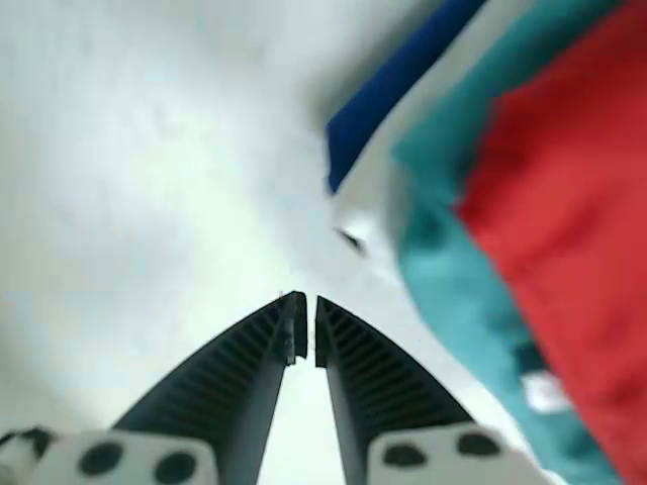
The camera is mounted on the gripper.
The white shirt at 369,196 is at a depth of 6 inches.
The spot at pixel 355,341 is at a depth of 4 inches.
The spot at pixel 500,382 is at a depth of 6 inches.
The spot at pixel 191,222 is at a depth of 8 inches.
The spot at pixel 544,277 is at a depth of 4 inches.
The spot at pixel 143,412 is at a depth of 3 inches.
Ranking the spot at pixel 22,172 and the spot at pixel 268,331 by depth, the farther comes out as the spot at pixel 22,172.
